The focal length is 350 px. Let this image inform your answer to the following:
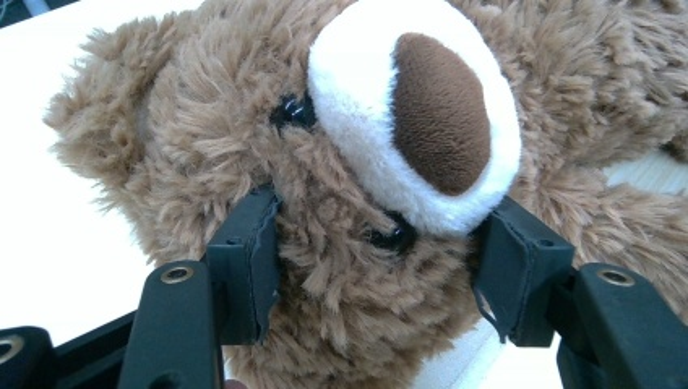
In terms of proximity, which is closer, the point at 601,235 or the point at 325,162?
the point at 325,162

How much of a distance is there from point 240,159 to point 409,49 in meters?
0.051

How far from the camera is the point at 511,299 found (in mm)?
78

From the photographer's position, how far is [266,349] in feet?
0.314

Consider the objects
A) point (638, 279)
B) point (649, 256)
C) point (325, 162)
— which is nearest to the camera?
point (638, 279)

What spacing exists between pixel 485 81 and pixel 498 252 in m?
0.041

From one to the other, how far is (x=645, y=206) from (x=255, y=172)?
0.145m

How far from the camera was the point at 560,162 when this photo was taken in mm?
133

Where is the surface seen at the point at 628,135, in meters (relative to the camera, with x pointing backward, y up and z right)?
(-0.145, 0.025, 0.118)

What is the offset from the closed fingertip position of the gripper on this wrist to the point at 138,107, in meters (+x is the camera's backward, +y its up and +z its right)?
(0.000, 0.036, -0.076)

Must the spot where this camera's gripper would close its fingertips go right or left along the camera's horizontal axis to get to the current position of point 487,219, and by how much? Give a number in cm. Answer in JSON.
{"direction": "right", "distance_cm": 2.7}

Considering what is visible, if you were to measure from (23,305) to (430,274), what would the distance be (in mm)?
170

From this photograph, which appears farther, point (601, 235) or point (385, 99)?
point (601, 235)

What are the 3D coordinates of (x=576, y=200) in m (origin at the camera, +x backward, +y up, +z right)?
(-0.136, -0.002, 0.090)

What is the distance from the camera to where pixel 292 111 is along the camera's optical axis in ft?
0.298

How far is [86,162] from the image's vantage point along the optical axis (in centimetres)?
10.8

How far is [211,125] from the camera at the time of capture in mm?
95

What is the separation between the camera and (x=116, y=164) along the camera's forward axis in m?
0.107

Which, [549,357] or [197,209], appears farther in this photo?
[549,357]

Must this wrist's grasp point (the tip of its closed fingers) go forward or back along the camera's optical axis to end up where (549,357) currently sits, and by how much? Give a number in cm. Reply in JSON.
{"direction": "forward", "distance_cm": 2.7}

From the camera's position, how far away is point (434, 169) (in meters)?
0.082

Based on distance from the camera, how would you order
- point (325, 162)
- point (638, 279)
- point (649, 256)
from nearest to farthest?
point (638, 279) < point (325, 162) < point (649, 256)

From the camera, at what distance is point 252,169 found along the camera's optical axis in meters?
0.095

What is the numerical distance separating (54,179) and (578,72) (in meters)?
0.245

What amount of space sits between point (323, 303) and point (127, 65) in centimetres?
10.0

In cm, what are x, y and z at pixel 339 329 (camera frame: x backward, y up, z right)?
(-9.1, -3.5, -0.1)

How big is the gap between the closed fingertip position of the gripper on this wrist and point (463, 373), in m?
0.077
